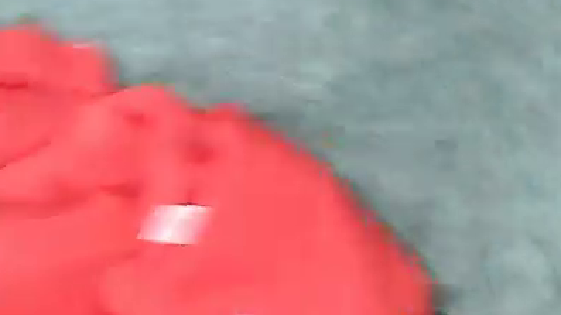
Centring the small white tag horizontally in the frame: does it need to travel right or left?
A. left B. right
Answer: B.
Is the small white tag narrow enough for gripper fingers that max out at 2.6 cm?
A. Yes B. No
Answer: A.
